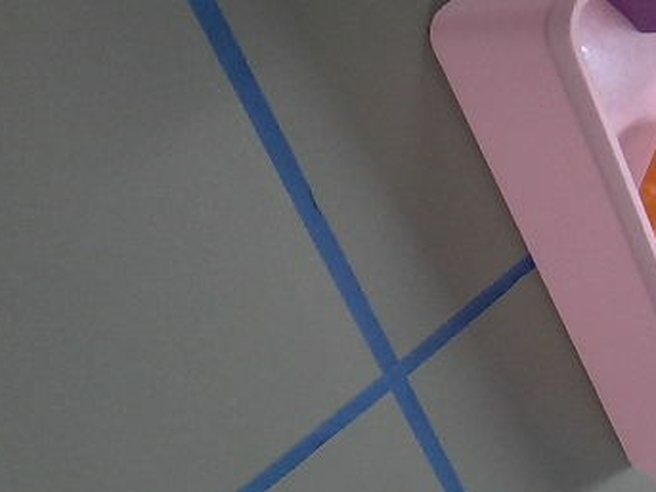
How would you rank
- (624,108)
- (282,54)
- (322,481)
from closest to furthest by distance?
(282,54) → (322,481) → (624,108)

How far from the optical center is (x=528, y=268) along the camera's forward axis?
445 mm

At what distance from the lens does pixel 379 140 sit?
15.32 inches

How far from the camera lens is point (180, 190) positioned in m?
0.351

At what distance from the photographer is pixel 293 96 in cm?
36.6

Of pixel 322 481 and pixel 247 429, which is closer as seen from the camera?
pixel 247 429

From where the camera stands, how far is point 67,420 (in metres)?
0.346

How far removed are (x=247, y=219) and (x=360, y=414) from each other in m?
0.111

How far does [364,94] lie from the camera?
0.381m

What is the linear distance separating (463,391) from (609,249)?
0.114 meters

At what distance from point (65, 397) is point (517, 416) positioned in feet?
0.769

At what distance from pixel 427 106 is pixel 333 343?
114mm

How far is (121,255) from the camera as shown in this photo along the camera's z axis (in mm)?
344

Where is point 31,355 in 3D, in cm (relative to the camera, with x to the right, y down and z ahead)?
(-10.9, 4.0, 33.5)

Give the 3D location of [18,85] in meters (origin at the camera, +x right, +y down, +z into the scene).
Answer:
(-0.106, -0.055, 0.315)

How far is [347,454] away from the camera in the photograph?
1.356 feet

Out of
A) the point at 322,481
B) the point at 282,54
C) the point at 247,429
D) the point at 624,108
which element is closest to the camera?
the point at 282,54

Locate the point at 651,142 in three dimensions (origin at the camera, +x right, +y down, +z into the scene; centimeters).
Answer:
(17.3, -5.5, 46.8)

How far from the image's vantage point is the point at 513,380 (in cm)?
45.6

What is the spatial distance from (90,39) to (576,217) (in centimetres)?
20.5

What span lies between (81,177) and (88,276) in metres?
0.037

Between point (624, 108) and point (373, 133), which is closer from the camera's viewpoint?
point (373, 133)
